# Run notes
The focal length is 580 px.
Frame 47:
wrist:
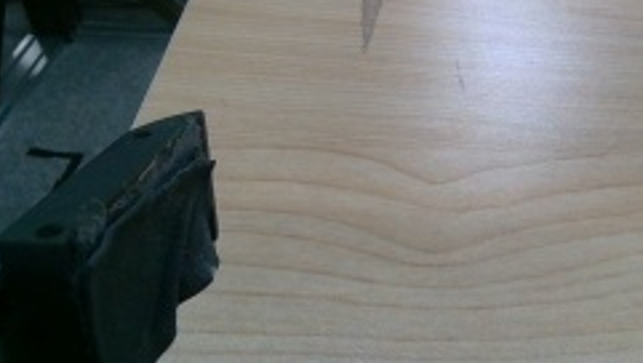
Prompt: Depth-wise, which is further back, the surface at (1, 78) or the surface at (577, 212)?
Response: surface at (1, 78)

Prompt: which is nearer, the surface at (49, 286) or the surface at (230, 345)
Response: surface at (49, 286)

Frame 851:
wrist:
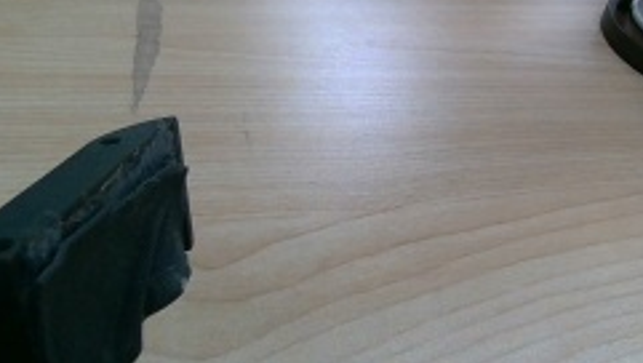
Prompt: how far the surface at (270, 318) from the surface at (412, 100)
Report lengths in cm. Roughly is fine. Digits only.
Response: 11

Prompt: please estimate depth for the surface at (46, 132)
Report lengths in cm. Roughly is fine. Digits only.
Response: 19

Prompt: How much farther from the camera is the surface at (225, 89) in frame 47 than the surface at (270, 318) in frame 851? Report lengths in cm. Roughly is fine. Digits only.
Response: 5

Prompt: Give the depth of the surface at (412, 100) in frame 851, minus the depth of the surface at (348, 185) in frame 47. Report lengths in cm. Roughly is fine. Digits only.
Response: 5

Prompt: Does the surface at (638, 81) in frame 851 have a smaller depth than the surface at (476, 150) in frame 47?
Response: Nope

